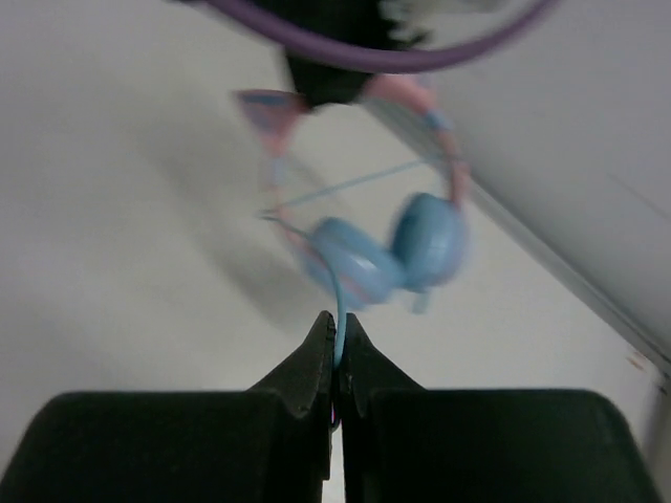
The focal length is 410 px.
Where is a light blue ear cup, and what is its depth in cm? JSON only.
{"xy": [430, 235], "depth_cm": 35.4}
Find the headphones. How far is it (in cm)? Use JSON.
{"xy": [423, 254], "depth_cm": 35.5}
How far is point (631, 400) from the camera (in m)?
0.628
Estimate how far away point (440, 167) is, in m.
0.670
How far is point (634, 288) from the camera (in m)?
0.672
